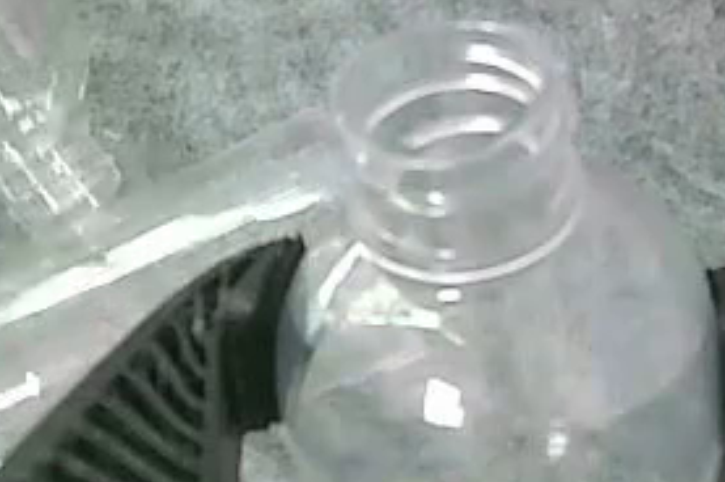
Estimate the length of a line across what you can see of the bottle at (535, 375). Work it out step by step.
Physical size ≈ 4.3 cm
Endpoints: (281, 375), (715, 375)
Size in the image = 715 − 281 = 434 px
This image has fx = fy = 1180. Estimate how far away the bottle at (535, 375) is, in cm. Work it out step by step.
Distance from the camera = focal length × physical size ÷ size in the image = 1180 × 4.3 ÷ 434 = 11.7 cm
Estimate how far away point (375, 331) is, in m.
0.118
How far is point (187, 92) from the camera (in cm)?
23.1
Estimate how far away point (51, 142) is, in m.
0.230
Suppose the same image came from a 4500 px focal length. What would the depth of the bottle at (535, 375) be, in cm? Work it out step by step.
Distance from the camera = focal length × physical size ÷ size in the image = 4500 × 4.3 ÷ 434 = 44.6 cm
